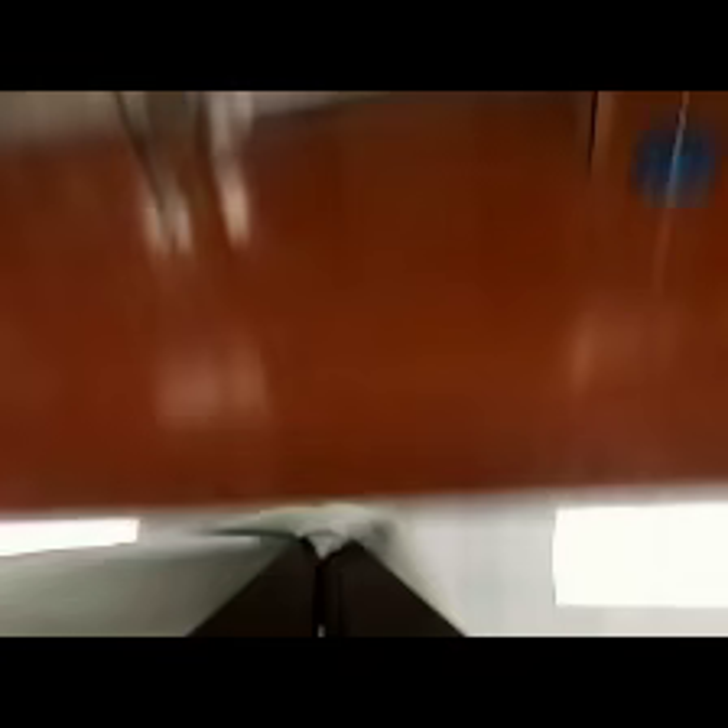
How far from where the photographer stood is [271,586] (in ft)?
0.51
